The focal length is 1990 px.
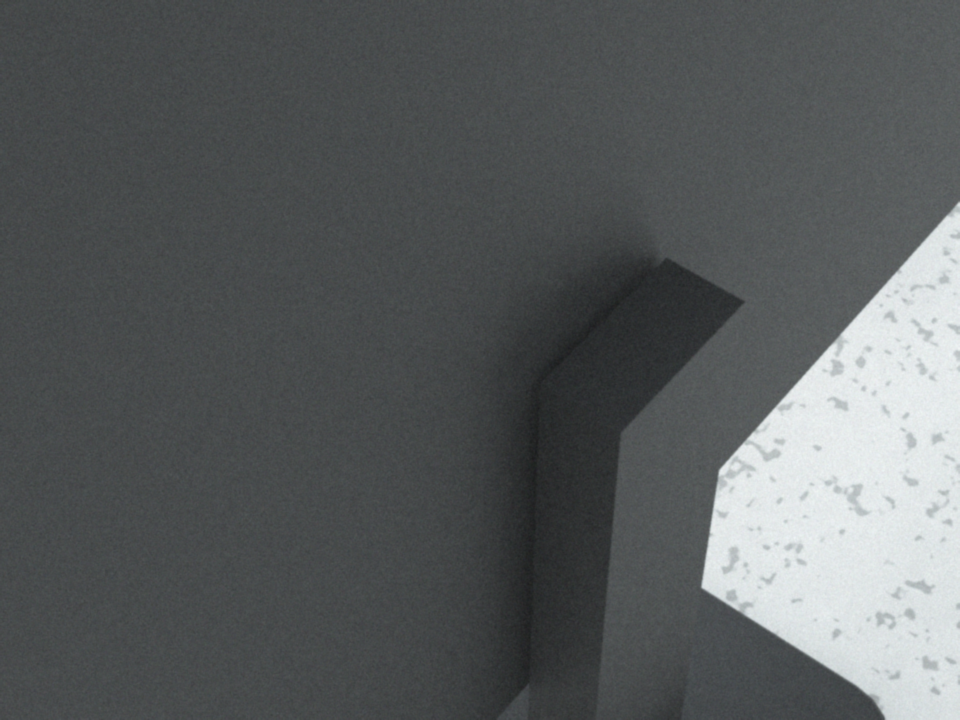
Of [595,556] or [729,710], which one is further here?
[729,710]

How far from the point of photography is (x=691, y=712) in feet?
2.448

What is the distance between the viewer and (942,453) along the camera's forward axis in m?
0.837

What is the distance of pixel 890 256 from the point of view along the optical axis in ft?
2.325

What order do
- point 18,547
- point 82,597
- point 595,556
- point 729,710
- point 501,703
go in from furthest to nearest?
point 729,710
point 501,703
point 595,556
point 82,597
point 18,547

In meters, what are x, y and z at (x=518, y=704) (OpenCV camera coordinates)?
(0.014, 0.129, 0.748)

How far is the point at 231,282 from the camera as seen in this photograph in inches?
14.24

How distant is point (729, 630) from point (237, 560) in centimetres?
38.6

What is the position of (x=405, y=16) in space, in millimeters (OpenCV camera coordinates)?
(-14, -63, 365)

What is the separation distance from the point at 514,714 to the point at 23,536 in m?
0.421

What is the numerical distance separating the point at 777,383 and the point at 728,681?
0.140 m

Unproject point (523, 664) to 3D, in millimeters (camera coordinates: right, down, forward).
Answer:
(13, 92, 603)

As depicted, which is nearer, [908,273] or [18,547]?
[18,547]

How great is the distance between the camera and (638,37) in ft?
1.476

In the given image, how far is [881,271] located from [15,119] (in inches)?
18.41

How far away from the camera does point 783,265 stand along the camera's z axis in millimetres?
615

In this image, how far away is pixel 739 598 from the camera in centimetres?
79.0

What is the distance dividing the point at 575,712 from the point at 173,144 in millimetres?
321

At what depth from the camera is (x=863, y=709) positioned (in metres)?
0.747

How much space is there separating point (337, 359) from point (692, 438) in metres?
0.157

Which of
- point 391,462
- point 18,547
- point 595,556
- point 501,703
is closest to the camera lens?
point 18,547

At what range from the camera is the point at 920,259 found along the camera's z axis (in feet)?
2.977
